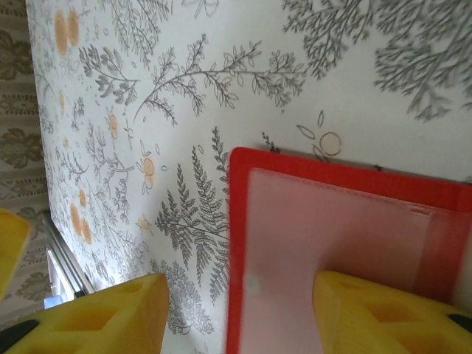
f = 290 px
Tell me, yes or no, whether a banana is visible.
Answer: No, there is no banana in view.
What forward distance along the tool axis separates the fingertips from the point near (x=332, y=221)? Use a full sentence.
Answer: In the gripper's forward direction, the gap from the tips to the point near (x=332, y=221) measures 0.3 inches.
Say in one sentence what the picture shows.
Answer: It is a close view of a red-edged, pale flat item on a botanical-print surface, with yellow gripper parts in front of it.
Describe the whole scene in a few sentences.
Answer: A flat, pale object with a red border lies on a white surface printed with grey ferns, leafy sprigs and small orange shapes. Yellow gripper parts reach in from the bottom of the view, and another yellow shape shows at the left edge. Beyond the surface on the left is a patterned brown and beige area.
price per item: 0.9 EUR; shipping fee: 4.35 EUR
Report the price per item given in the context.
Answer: The price per item is 0.9 EUR.
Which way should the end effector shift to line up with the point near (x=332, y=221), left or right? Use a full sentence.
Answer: Relative to my fingers, the point near (x=332, y=221) is on my right.
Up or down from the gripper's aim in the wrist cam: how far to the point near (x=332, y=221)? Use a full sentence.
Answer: Aligning the fingers with the point near (x=332, y=221), as seen in the wrist camera, takes a vertical move of 0.8 inches up.
